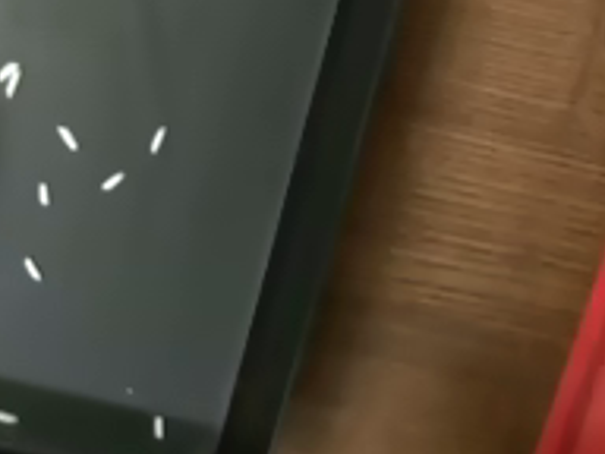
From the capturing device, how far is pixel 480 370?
0.930ft

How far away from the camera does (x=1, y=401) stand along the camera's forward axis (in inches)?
10.99

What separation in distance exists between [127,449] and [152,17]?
0.115 metres

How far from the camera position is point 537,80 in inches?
10.42

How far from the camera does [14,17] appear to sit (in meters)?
0.255

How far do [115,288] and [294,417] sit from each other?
6.0 centimetres

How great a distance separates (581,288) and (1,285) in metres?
0.153

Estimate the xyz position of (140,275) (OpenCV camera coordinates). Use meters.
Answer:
(-0.041, 0.012, 0.272)

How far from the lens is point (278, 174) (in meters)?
0.267

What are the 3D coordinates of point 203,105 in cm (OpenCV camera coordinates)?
(-2.5, -3.1, 26.2)

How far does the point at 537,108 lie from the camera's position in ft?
0.875

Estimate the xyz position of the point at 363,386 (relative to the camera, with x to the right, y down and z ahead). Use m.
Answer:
(0.017, 0.043, 0.284)

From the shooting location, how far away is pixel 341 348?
0.922ft

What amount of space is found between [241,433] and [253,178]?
67 mm

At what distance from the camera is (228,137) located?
26.4 centimetres

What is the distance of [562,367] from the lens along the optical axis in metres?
0.284
